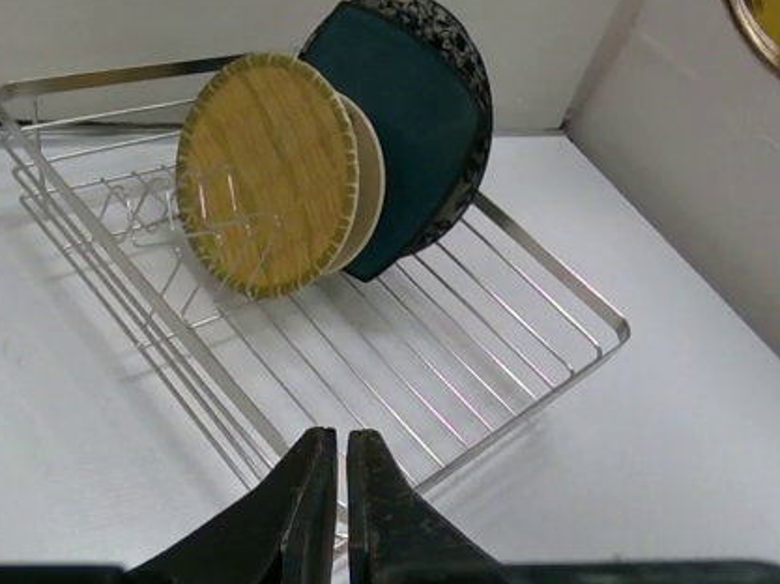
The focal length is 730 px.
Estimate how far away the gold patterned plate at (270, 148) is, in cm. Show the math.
Actual size ≈ 17.3 cm
Opposite edges: (267, 55), (267, 296)
Size in the image = 296 - 55 = 241 px
Distance = focal length * actual size / size in the image = 730 * 17.3 / 241 = 52.4 cm
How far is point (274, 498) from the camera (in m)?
0.104
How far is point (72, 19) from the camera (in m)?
0.610
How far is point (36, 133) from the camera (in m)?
0.585
